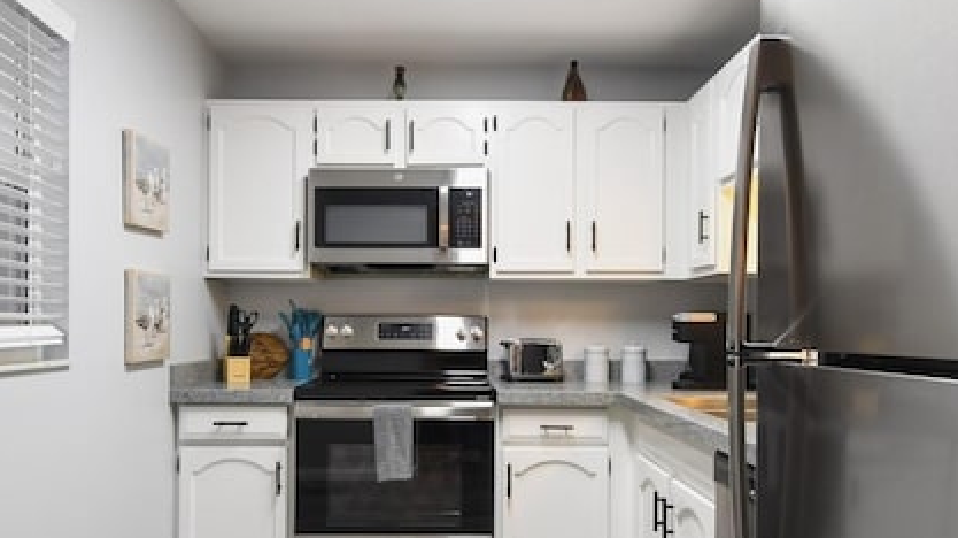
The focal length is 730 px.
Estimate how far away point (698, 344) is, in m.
3.076
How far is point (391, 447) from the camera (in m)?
2.826
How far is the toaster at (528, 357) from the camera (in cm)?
324.6
